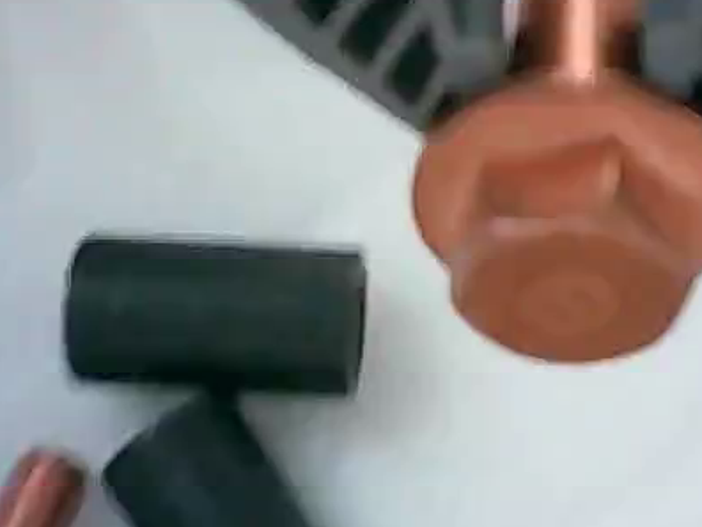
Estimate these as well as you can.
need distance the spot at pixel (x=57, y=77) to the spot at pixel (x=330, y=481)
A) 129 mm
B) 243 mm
A
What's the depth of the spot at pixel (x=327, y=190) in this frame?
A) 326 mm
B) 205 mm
B
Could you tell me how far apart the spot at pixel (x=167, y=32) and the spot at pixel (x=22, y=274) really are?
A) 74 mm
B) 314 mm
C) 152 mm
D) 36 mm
A
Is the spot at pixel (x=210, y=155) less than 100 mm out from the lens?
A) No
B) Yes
A
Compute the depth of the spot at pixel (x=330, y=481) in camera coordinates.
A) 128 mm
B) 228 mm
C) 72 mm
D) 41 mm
B
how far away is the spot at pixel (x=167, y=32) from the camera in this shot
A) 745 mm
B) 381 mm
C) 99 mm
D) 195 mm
D
